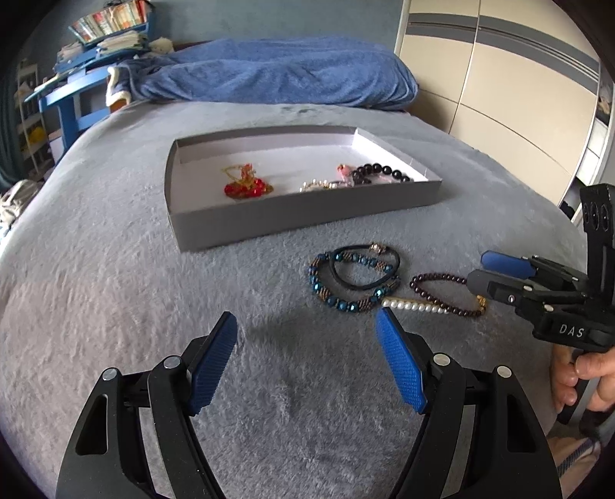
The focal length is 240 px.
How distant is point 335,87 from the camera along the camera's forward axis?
81.2 cm

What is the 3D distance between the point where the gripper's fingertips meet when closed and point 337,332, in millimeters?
21

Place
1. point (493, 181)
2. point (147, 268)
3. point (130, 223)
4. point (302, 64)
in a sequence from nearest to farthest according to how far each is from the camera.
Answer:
point (147, 268)
point (130, 223)
point (493, 181)
point (302, 64)

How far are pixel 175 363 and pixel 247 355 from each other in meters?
0.05

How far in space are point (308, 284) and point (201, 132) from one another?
0.41m

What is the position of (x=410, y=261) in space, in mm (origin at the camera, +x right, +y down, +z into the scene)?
(86, 7, 184)

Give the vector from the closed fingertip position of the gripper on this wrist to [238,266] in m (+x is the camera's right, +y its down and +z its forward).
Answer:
(-0.048, -0.026, 0.029)

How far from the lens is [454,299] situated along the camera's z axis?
0.16 m

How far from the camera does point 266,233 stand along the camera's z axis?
0.604ft

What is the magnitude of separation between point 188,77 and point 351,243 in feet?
3.18

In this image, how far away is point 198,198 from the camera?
8.40 inches

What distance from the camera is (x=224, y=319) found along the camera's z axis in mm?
101

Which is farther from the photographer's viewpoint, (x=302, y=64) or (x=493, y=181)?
(x=302, y=64)

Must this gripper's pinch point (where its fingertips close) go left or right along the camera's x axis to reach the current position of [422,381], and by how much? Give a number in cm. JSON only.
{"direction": "right", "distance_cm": 3.8}

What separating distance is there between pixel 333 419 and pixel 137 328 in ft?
0.40

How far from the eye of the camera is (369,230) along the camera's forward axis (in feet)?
0.68

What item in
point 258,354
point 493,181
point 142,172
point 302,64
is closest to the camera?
point 258,354

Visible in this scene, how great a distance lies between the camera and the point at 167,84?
24.41 inches

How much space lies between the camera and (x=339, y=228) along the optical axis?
205mm

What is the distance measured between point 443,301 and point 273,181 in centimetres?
20.6

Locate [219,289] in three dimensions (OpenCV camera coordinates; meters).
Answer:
(-0.057, 0.023, 0.144)

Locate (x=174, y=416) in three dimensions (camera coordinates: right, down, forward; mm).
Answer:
(-36, 44, 45)

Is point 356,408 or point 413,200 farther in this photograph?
point 413,200

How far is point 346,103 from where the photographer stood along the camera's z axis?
84.3 cm

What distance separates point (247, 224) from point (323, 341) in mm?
97

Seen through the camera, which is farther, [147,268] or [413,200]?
[413,200]

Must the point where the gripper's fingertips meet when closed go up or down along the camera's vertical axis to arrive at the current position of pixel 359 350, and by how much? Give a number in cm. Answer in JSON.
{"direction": "down", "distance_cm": 2.0}
